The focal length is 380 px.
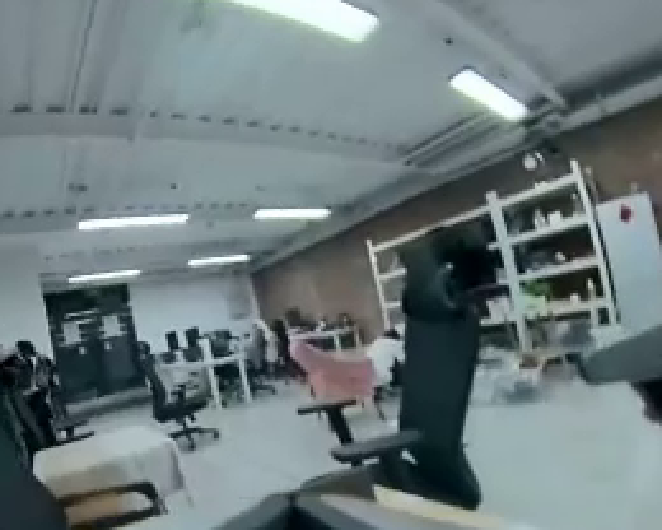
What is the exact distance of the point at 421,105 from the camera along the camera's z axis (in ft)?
12.723

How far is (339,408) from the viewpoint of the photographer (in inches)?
57.30

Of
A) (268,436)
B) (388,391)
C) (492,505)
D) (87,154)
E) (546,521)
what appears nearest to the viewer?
(546,521)

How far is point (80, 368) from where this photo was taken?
156.00 inches

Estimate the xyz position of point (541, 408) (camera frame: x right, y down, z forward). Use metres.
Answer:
(1.696, 1.104, 2.786)

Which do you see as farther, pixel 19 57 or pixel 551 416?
pixel 551 416

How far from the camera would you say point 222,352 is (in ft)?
15.915

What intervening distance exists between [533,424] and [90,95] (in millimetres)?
3950

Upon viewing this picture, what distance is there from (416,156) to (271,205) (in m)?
1.976

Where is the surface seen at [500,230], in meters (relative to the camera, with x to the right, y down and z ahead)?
(1.938, -0.411, 4.319)

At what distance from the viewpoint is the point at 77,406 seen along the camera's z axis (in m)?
3.839

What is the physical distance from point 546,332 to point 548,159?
1924 mm

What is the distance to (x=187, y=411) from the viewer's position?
3.475 meters

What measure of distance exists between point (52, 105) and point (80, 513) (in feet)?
8.603

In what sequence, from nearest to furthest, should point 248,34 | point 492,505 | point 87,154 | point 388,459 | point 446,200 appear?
point 388,459 → point 492,505 → point 248,34 → point 87,154 → point 446,200

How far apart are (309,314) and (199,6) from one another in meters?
4.393

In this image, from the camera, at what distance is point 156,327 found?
4587 millimetres

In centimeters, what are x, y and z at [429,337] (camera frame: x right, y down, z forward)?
(35.3, 25.5, 135.0)

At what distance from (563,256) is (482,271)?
3.069 feet

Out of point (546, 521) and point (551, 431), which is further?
point (551, 431)

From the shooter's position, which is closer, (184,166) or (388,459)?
(388,459)

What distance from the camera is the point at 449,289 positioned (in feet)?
3.972

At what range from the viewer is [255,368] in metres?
5.099
